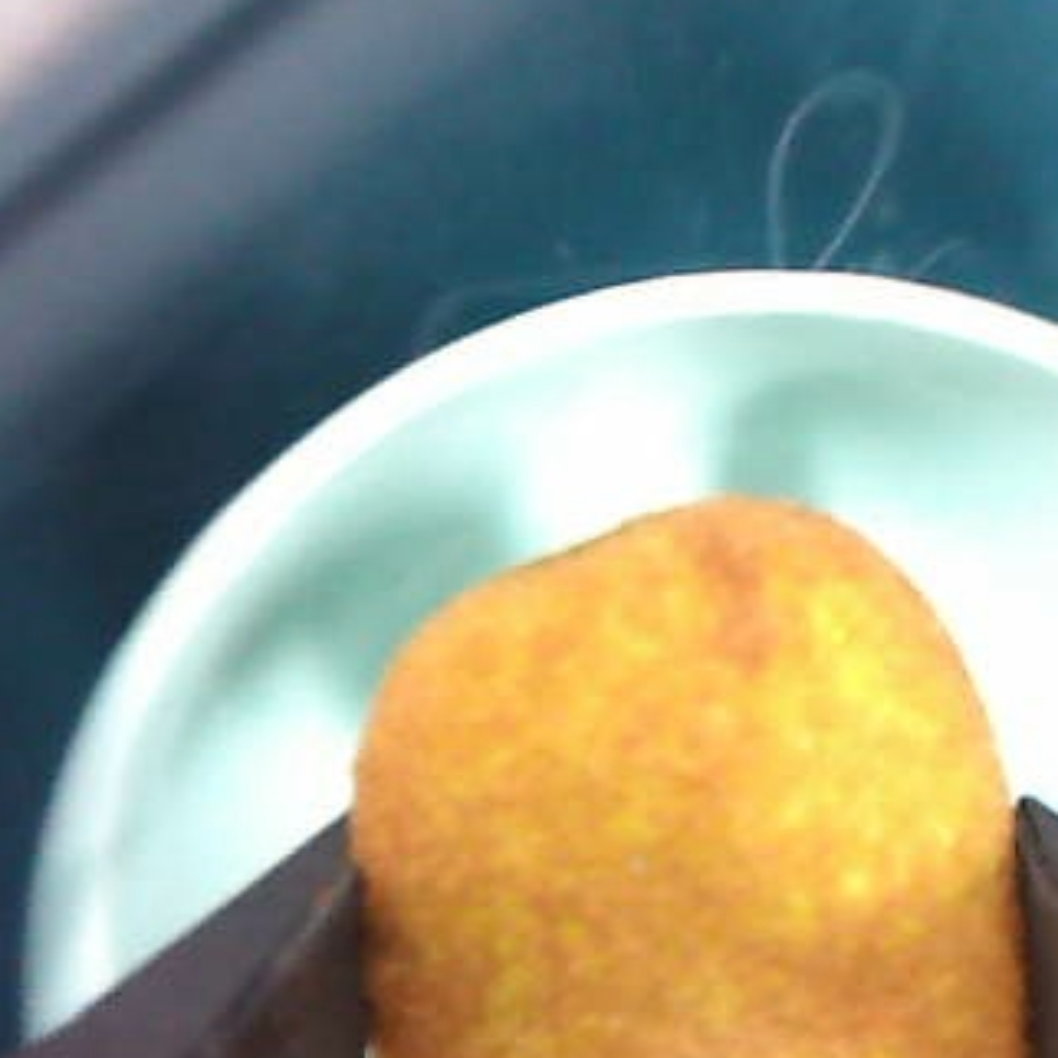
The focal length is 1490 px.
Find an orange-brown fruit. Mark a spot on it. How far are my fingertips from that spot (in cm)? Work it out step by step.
Where the fingertips would meet: pixel (709, 846), depth ≈ 12.3 cm
Orange-brown fruit: pixel (685, 849), depth ≈ 10.4 cm
Forward = object depth − fingertip depth = 10.4 − 12.3 = -1.9 cm
Right of the fingertips ≈ -0.2 cm
Down from the fingertips ≈ -0.4 cm
Straight-line distance = √(forward² + right² + down²) = √((-1.9)² + (-0.2)² + (-0.4)²) = 2.0 cm
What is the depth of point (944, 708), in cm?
11.7
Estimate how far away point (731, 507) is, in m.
0.126
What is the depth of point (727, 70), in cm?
18.0
